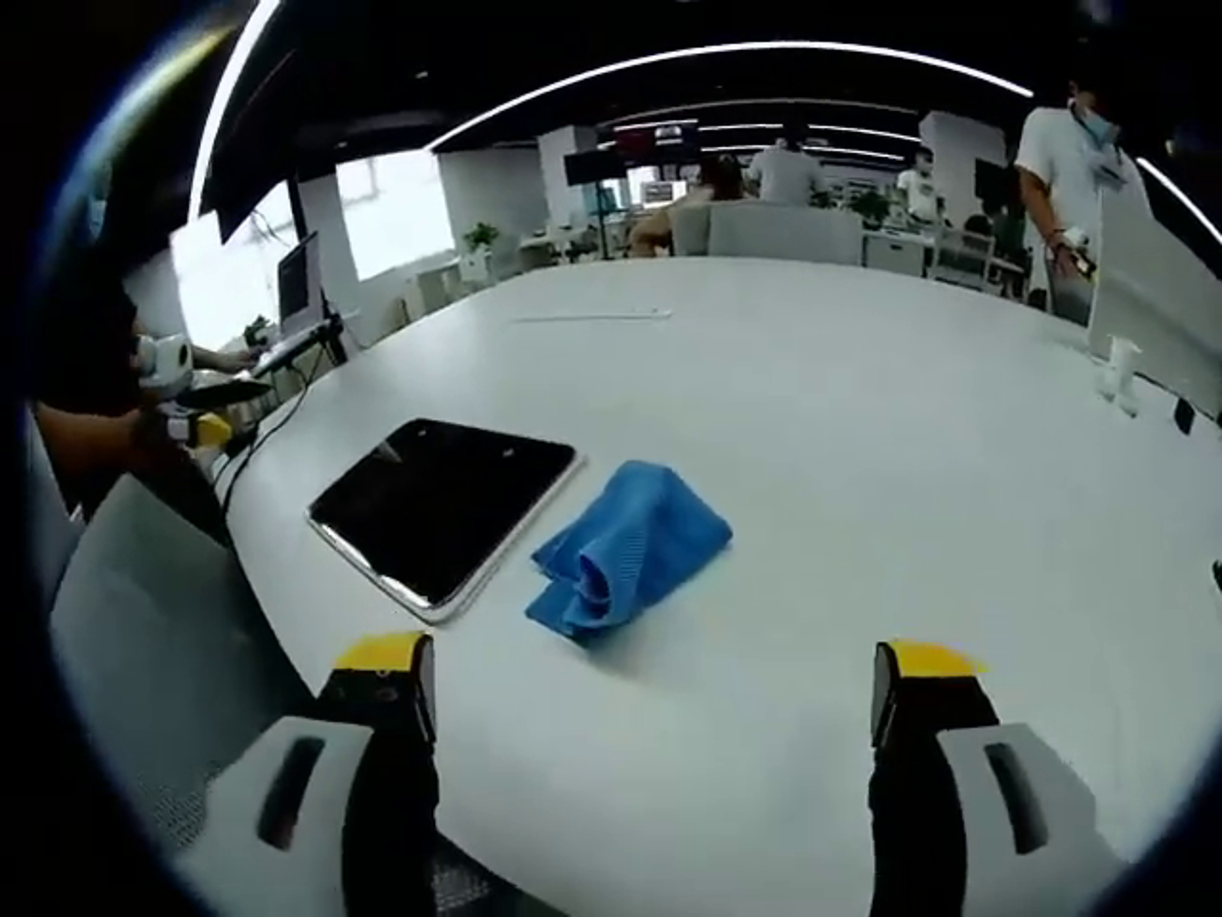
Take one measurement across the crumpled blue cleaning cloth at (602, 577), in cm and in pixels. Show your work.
Actual span: about 9.9 cm
Endpoints: (550, 630), (690, 489)
Span in the image = sqrt((690 - 550)^2 + (630 - 489)^2) = 199 px
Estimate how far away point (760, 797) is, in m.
0.105
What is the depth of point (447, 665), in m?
0.164
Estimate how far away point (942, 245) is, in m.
1.896
